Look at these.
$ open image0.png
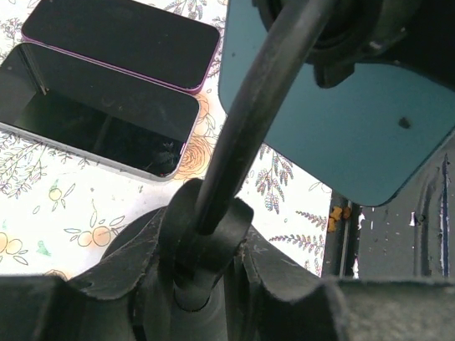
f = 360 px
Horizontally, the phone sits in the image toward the left.
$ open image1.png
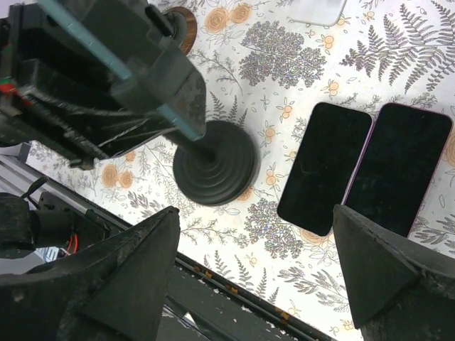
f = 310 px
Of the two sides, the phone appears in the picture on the right.
